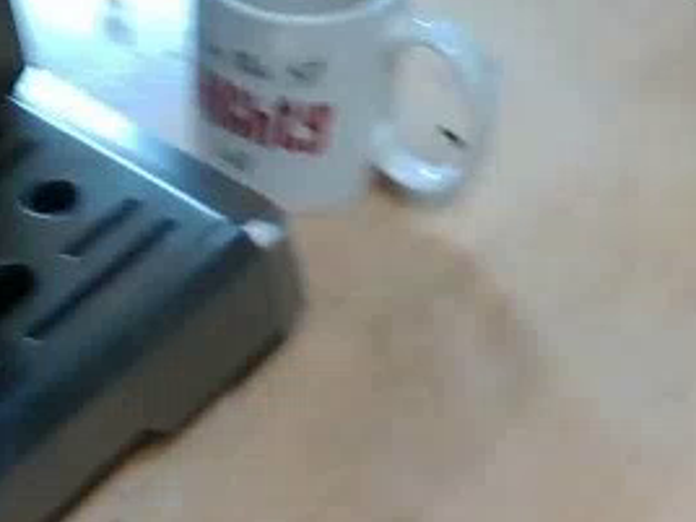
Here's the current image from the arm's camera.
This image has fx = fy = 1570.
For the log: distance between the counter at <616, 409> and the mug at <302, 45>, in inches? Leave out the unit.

6.5

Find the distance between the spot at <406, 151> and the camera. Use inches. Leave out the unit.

23.9

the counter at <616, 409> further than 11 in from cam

Yes

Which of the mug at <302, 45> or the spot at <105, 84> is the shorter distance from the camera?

mug at <302, 45>

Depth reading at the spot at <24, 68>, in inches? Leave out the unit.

22.3

